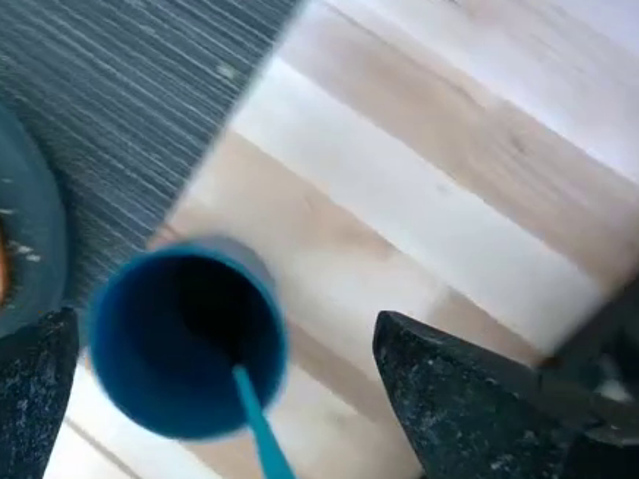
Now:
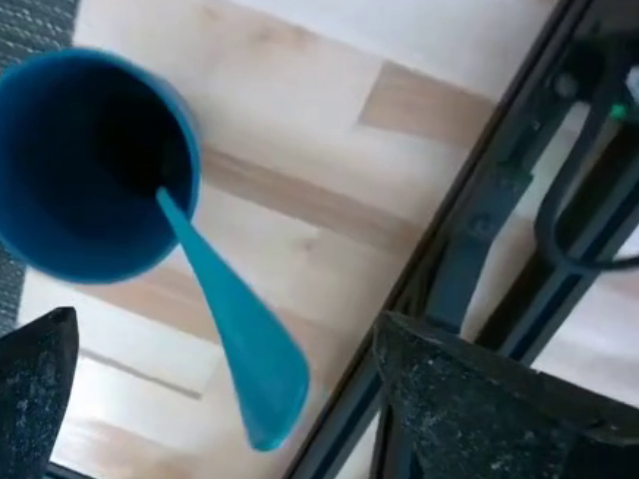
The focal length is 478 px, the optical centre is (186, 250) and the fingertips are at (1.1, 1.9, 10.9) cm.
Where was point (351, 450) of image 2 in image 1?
out of view
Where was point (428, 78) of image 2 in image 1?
[491, 318]
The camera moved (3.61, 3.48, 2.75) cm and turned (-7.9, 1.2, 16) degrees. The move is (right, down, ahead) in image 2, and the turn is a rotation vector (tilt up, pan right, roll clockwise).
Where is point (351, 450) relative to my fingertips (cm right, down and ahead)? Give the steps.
In image 1: out of view, so can't triangulate
Depth by eye: about 27.3 cm
Right of the camera = (x - centre x) * depth / focal length = (351 - 186) * 27.3 / 478 = 9.4 cm
Down from the camera = (y - centre y) * depth / focal length = (450 - 250) * 27.3 / 478 = 11.4 cm
Offset = (right, down, depth) - fingertips = (9.4, 11.4, 27.3) - (1.1, 1.9, 10.9) = (8.3, 9.5, 16.4) cm
If I closed now, would that point be between the fingertips? no
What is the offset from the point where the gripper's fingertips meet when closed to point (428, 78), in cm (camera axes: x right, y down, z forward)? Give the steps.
In image 1: (491, 318)
Lens distortion: small
With the camera's turn undone = (491, 318) rotated by (7.9, -1.2, -16) degrees = (476, 168)
Parallax in y = 168 - 78 = 90 px
Pixels from centre = 168 - 250 = -82 px
Depth = (focal length * move down - pixels from centre * move ahead) / parallax = (478 * 3.48 - (-82) * 2.75) / 90 = (1663.44 - (-225.5)) / 90 = 1888.94 / 90 = 21.0 cm
Right of the camera: about 10.8 cm
Down from the camera: about -7.7 cm
Offset = (right, down, depth) - fingertips = (10.8, -7.7, 21.0) - (1.1, 1.9, 10.9) = (9.7, -9.6, 10.1) cm
If I closed now, would that point be between the fingertips? no
